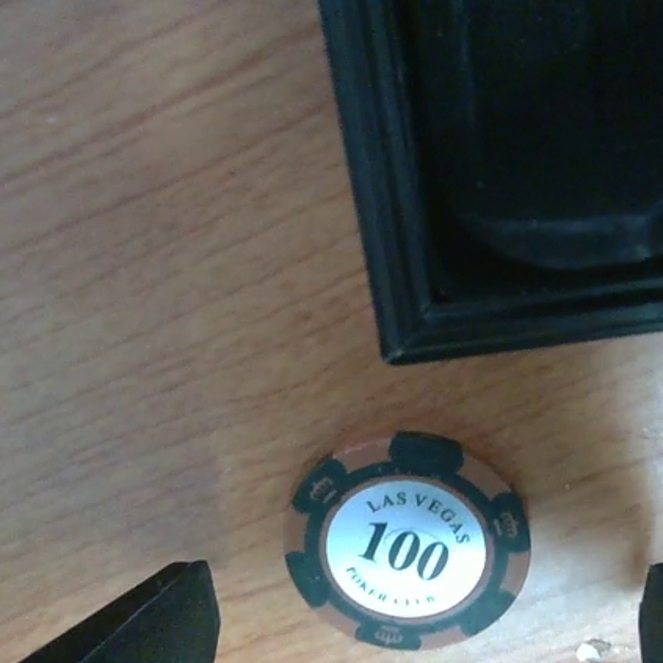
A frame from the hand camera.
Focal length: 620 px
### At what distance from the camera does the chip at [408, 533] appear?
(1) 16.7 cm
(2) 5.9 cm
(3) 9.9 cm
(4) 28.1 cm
3

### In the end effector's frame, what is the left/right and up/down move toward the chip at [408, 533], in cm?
Left by 0.3 cm, up by 0.7 cm

